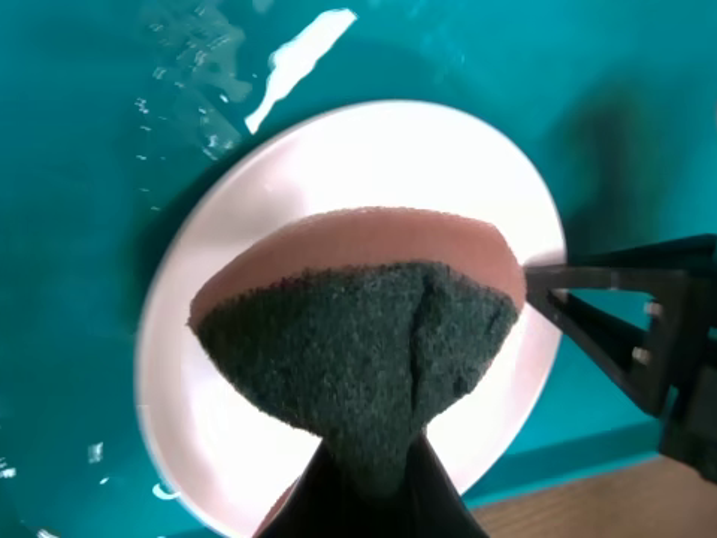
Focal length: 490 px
what is distance of point 150,280 to the camera
Answer in a sentence.

From the look of it, point 150,280 is 18.6 cm from the camera.

Distance of point 705,209 from camera < 20 cm? Reply YES or NO.

NO.

Camera distance of point 84,75? Answer in a sentence.

From where the picture was taken, point 84,75 is about 16.2 cm away.

